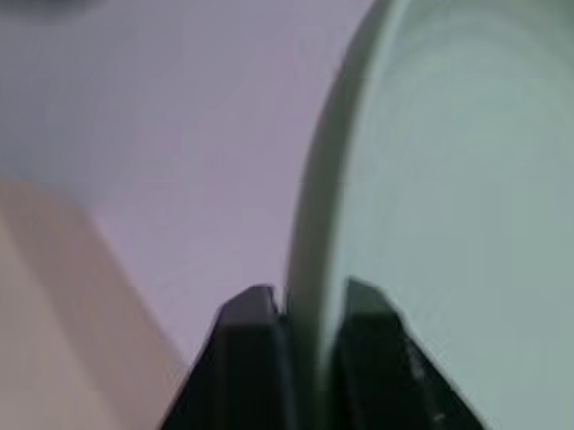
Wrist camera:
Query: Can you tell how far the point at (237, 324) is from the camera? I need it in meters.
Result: Roughly 0.074 meters
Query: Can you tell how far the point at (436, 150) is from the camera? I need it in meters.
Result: Roughly 0.136 meters
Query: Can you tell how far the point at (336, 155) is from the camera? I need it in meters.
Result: Roughly 0.082 meters
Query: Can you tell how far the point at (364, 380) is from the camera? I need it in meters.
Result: Roughly 0.068 meters
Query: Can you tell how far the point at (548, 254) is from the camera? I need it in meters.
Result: Roughly 0.163 meters
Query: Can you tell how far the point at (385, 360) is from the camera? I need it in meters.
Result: Roughly 0.070 meters
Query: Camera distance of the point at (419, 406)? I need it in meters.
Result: Roughly 0.066 meters
